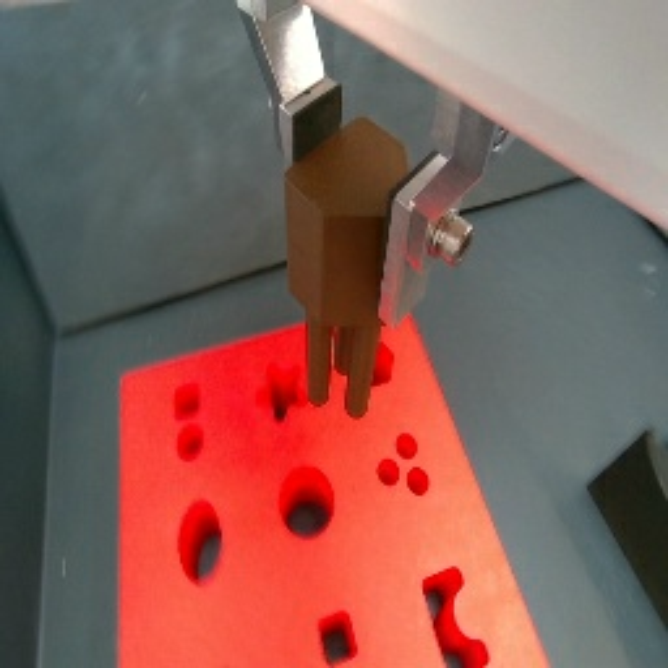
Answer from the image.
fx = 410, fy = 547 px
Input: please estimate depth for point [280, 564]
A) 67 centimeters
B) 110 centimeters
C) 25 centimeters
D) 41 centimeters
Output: C
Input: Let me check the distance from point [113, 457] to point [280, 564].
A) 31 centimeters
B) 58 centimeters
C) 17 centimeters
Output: C
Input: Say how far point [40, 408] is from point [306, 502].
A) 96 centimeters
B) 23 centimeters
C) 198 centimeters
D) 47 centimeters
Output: B
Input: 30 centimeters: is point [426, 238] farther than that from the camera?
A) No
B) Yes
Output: A
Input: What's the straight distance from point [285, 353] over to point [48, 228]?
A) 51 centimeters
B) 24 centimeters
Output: B
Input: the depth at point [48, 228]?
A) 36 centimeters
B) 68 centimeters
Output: A
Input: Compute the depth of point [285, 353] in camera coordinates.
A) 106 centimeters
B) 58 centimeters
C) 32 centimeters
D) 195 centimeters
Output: C
